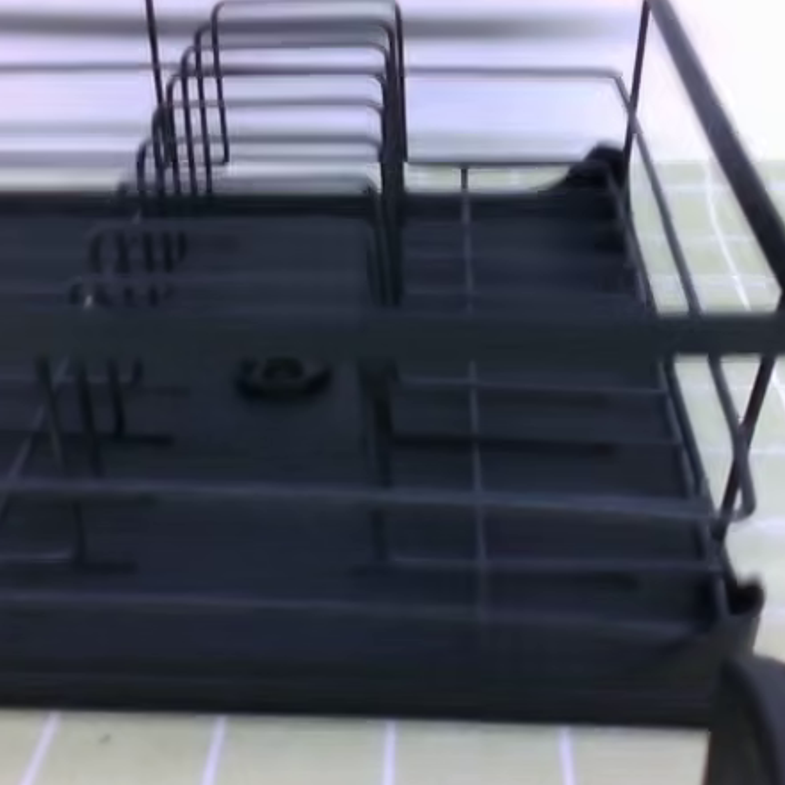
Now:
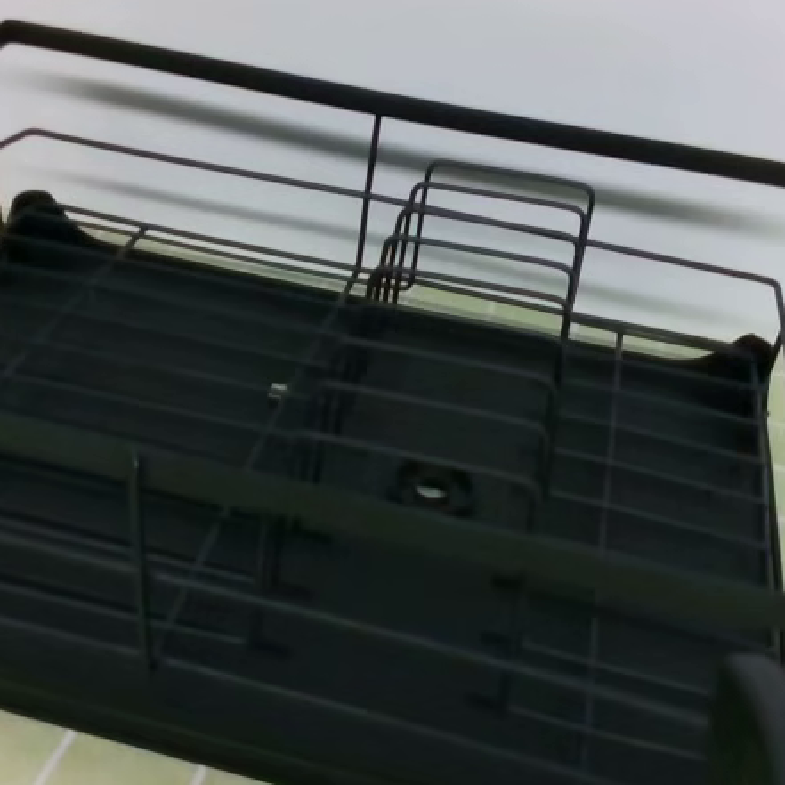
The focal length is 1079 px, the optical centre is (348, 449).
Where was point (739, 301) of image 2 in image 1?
[586, 117]
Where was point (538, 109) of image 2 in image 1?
out of view
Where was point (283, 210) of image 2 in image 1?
[72, 111]
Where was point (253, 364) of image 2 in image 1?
[61, 274]
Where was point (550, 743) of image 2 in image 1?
[450, 595]
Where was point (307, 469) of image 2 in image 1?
[134, 368]
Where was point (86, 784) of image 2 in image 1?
out of view
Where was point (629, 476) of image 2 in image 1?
[495, 306]
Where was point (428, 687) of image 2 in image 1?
[303, 568]
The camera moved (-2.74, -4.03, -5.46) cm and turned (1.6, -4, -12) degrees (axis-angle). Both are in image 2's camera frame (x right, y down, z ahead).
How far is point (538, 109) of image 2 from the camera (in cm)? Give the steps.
Match in image 1: out of view, so can't triangulate
Depth ≈ 53.7 cm
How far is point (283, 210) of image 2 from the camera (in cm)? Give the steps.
Match in image 1: (72, 111)
Lens distortion: small
With the camera's turn undone = (72, 111) rotated by (-1.6, 4, 12) degrees = (224, 107)
Parallax in y = 107 - 210 = -103 px
Pixels from centre = 107 - 449 = -342 px
Depth = (focal length * move down - pixels from centre * move ahead) / parallax = (1079 * (-4.03) - (-342) * (-5.46)) / (-103) = (-4348.37 - 1867.32) / (-103) = -6215.69 / (-103) = 60.3 cm
